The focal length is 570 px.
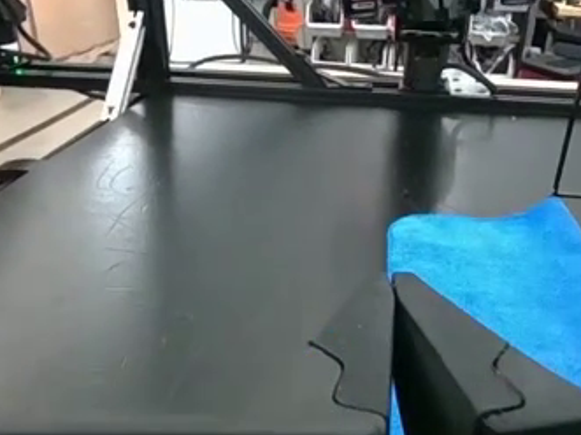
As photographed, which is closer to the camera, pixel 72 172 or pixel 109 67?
pixel 72 172

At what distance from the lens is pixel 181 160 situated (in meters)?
0.57

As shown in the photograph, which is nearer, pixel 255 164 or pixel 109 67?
pixel 255 164

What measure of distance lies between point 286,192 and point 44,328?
0.23m

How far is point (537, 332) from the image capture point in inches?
12.71

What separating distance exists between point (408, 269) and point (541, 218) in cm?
12.4

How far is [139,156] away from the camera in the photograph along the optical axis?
22.70 inches

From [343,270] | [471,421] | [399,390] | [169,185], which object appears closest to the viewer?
[471,421]

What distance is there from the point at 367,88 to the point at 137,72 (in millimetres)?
302

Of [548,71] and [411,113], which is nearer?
[411,113]

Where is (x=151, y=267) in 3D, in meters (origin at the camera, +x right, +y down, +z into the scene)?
(-0.095, 0.034, 0.405)

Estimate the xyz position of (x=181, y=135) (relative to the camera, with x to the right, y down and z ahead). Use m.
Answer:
(-0.117, -0.089, 0.627)

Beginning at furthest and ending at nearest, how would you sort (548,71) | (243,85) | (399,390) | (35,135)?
1. (35,135)
2. (548,71)
3. (243,85)
4. (399,390)

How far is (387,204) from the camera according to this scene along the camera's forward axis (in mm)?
481

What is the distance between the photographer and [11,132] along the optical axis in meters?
3.22

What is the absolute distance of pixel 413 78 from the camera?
70.9cm

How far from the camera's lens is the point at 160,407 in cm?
29.3

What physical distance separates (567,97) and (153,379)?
633 mm

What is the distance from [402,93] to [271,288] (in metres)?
0.42

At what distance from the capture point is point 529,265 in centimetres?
38.1

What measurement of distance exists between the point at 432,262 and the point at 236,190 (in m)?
0.20

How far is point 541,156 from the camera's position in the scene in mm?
567

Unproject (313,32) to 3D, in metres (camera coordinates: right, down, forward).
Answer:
(0.101, -0.802, 2.445)
